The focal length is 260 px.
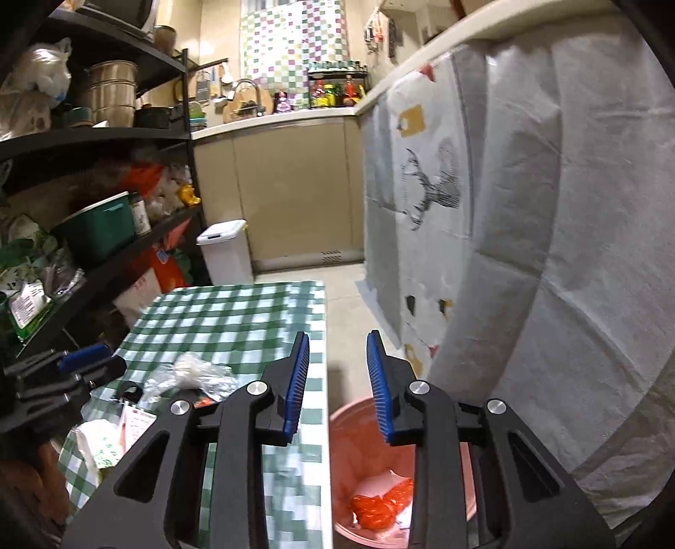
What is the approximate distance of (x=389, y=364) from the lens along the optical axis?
97 mm

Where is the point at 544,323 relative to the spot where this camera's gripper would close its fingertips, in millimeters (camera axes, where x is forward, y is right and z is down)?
(92, 234, 16)

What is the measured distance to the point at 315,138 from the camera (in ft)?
3.63

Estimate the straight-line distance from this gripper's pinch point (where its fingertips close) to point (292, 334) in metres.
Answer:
0.35

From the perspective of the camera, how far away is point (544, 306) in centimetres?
22.5

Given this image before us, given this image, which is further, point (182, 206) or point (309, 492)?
point (182, 206)

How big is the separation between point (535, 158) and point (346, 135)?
108.8cm

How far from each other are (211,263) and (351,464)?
99.2 centimetres

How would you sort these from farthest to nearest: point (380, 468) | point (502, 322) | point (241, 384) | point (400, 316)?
point (400, 316), point (380, 468), point (241, 384), point (502, 322)

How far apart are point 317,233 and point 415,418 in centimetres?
130.1

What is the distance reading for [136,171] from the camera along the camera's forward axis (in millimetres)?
673

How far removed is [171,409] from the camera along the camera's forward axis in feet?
0.21

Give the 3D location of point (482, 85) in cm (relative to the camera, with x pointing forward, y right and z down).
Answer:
(23.9, 19.8, -26.2)

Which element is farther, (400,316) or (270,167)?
(270,167)

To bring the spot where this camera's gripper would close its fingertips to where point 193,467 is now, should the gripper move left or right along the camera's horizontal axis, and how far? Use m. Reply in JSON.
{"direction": "left", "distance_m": 0.044}

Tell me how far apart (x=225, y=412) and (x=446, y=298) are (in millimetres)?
490

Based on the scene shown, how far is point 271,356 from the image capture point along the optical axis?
418mm

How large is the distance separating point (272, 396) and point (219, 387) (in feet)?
1.07

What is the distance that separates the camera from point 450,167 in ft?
1.25

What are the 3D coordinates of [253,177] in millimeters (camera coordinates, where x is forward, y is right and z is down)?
(1157, -412, -486)

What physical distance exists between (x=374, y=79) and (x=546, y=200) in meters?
1.58

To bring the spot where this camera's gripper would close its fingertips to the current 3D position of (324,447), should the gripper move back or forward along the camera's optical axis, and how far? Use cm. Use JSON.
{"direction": "forward", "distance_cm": 13.8}

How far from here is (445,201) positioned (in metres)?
0.42

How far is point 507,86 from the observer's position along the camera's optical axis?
190 millimetres

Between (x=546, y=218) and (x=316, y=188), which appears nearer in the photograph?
(x=546, y=218)

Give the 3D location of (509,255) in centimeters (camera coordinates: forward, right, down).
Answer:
(25.7, 20.3, -2.6)

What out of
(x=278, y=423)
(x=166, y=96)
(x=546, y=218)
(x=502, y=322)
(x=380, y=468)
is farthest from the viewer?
(x=166, y=96)
